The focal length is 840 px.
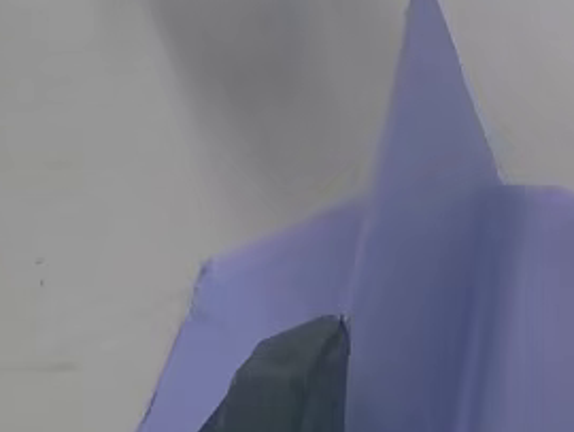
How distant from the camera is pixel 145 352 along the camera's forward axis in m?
0.148

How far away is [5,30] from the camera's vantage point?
0.216 m

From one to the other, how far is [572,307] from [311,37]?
11.1 centimetres

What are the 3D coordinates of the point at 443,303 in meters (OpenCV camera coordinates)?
(0.022, 0.012, 0.117)

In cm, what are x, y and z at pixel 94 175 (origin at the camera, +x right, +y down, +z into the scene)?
(-3.9, -0.8, 18.0)

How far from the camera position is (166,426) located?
135mm

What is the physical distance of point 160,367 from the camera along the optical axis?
0.145 meters

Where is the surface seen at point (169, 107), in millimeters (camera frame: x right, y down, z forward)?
(-26, -24, 193)

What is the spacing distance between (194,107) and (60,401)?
0.075 metres

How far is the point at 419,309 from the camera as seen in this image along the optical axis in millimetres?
115

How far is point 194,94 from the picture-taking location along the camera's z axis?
0.195 m

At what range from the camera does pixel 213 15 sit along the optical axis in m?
0.215

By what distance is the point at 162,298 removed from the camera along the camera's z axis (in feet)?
0.513

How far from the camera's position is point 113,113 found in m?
0.193
